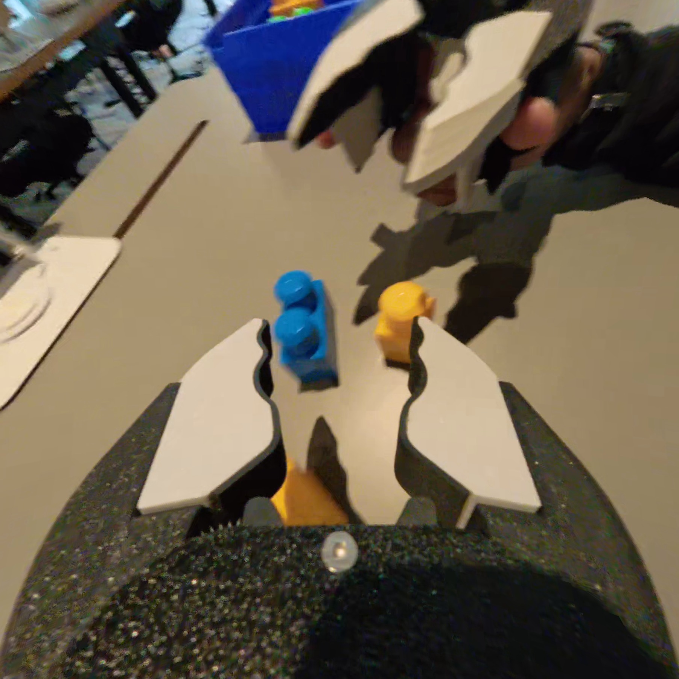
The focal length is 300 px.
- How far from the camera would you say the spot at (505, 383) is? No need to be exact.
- ~4 inches
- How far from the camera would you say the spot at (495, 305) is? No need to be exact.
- ~9 inches
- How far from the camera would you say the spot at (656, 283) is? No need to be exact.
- ~8 inches
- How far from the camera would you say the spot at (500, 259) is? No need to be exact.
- ~9 inches
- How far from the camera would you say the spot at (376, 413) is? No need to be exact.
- ~8 inches
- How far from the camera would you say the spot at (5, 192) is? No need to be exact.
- ~62 inches
